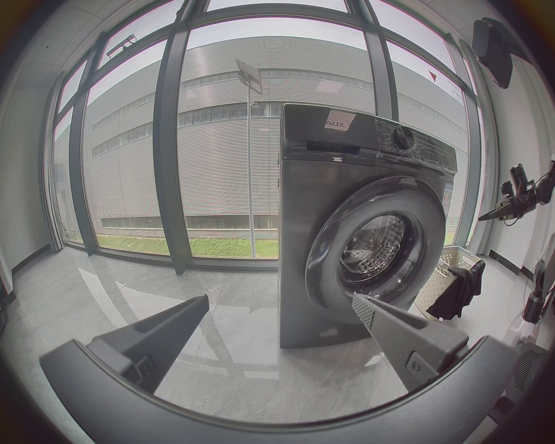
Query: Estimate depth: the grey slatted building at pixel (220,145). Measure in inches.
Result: About 34.3 in.
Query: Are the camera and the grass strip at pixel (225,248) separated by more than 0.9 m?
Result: Yep.
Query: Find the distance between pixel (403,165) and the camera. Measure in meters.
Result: About 0.287 m.
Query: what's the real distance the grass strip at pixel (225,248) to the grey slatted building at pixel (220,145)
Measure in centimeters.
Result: About 73.2 cm.
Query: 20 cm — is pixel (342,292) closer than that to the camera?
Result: Nope.
